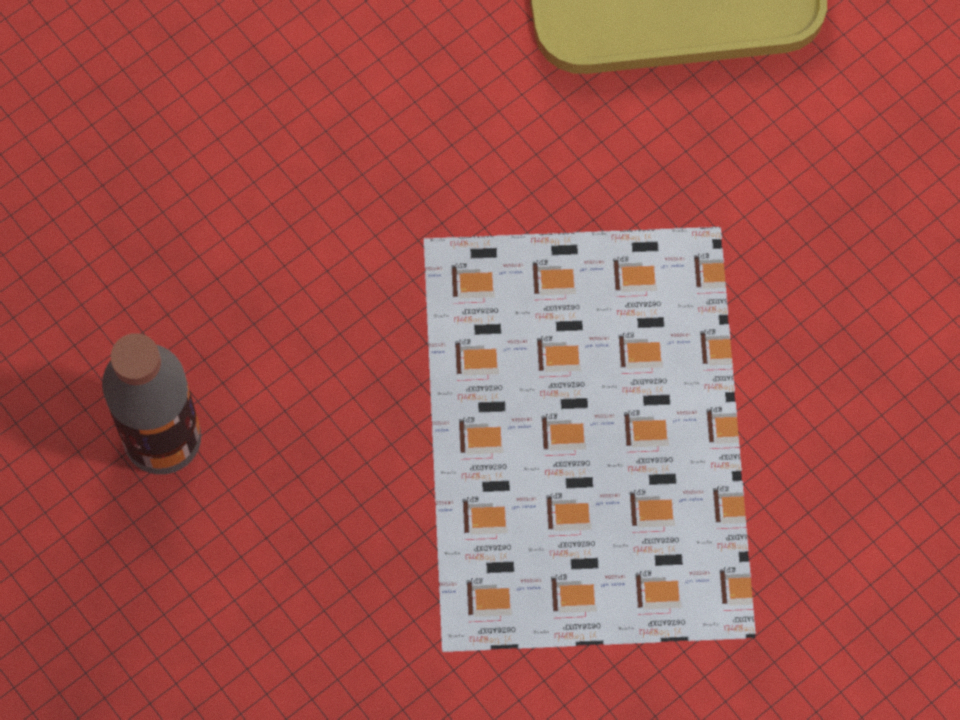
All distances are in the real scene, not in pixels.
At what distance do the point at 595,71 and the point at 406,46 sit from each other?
13.8cm

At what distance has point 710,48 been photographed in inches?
72.84

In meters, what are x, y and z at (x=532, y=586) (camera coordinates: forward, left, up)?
(1.733, -0.035, -0.152)

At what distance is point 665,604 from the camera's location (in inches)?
68.10

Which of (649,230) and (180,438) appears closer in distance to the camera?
(180,438)

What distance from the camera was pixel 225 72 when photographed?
1855 mm

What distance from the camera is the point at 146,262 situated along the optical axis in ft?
5.924

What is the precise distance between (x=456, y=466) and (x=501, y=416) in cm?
4.7

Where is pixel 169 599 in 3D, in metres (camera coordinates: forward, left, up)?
(1.726, 0.208, -0.161)

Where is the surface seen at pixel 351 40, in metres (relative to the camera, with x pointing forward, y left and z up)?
(1.865, 0.093, 0.231)

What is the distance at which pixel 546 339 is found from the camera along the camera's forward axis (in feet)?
5.876

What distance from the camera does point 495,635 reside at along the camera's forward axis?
1721 millimetres

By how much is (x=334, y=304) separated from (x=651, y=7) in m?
0.323

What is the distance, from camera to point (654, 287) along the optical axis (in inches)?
71.06

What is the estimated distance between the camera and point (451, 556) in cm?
173.9

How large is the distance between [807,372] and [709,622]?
0.192 metres

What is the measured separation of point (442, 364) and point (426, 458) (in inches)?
2.71

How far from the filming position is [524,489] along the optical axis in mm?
1755

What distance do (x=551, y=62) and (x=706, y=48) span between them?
0.367 feet
